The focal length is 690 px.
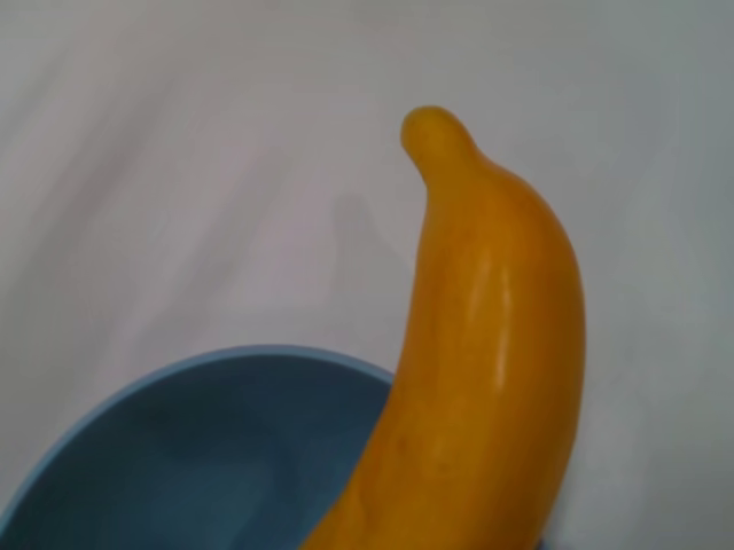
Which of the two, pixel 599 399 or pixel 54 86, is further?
pixel 54 86

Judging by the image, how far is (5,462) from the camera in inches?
10.30

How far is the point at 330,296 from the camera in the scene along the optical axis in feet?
0.85

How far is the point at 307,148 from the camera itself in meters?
0.28

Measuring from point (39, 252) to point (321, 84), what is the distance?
0.13m

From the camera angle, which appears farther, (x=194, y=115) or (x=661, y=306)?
(x=194, y=115)

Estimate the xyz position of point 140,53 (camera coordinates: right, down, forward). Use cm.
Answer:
(-10.3, -9.8, 30.8)

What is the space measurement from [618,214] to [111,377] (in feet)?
0.65

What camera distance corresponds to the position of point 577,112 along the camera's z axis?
0.876 ft

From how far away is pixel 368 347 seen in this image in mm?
248

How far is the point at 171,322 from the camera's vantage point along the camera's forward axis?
26.8cm

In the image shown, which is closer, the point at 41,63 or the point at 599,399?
the point at 599,399

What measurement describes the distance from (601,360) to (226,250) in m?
0.14

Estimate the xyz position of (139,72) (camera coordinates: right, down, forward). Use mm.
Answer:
(-103, -89, 306)

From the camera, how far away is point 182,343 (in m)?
0.26

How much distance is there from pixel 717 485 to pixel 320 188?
172mm

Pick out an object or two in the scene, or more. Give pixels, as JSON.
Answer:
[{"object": "banana", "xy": [494, 355]}]

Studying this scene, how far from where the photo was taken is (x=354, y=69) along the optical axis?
0.949 feet
